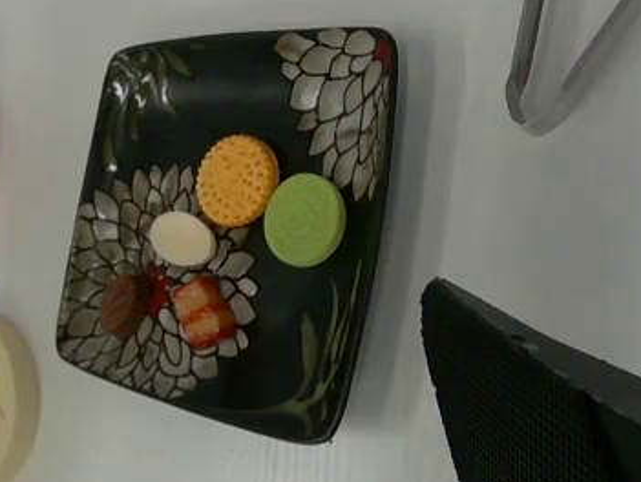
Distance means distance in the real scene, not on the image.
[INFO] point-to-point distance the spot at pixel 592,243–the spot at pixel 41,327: 330 millimetres
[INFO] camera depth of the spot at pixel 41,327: 450 millimetres
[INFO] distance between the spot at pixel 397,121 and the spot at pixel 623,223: 107 millimetres
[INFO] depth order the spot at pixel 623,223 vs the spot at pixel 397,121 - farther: the spot at pixel 397,121
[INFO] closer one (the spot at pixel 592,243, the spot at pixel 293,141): the spot at pixel 592,243
